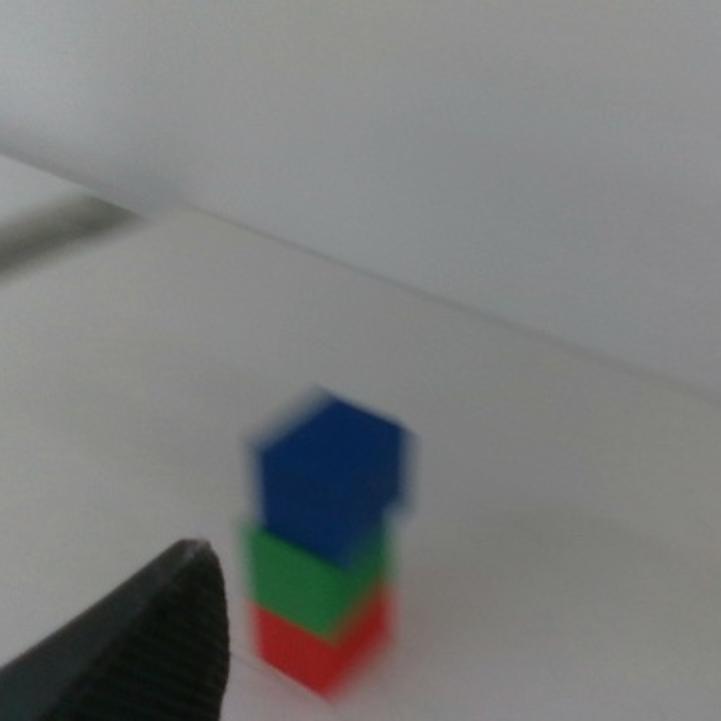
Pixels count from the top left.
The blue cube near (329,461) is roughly 6.5 cm across.
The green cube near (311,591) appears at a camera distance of 41.1 cm.
